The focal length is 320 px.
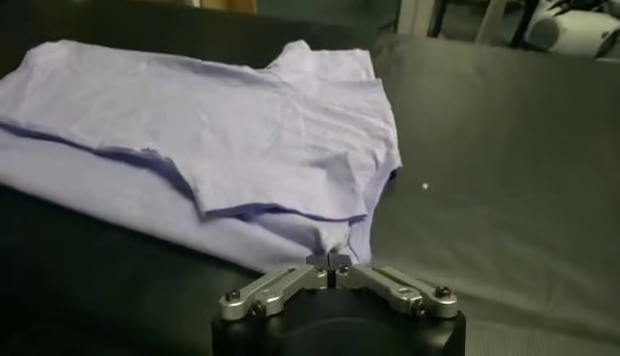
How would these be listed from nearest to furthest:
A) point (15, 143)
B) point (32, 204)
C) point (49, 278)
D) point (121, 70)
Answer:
point (49, 278), point (32, 204), point (15, 143), point (121, 70)

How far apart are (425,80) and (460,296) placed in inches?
13.06

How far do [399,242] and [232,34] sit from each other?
49.1 cm

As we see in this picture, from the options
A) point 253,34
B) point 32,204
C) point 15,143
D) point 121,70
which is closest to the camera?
point 32,204

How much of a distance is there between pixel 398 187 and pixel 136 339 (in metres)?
0.261

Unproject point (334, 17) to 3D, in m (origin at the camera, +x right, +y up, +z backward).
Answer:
(0.199, 1.436, -2.751)

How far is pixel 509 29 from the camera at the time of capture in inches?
100.66

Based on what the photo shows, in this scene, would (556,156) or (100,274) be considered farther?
(556,156)

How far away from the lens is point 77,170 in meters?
0.319

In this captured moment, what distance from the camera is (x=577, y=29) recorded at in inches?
82.80

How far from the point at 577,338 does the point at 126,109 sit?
494mm

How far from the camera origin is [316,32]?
586 millimetres

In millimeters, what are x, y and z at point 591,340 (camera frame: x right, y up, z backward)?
(200, -112, -226)

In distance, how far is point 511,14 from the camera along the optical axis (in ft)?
9.059

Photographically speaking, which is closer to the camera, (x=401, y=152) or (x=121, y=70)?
(x=401, y=152)

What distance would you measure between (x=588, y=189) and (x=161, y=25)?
2.317 feet

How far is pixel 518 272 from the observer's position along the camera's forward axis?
10.31 inches

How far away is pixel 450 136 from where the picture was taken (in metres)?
0.382

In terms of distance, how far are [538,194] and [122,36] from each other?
2.246ft

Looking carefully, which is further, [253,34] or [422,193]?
[253,34]

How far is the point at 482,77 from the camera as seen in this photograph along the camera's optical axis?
1.564 ft

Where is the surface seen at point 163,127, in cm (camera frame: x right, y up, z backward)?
(-17.0, 6.5, -36.4)

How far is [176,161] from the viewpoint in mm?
319
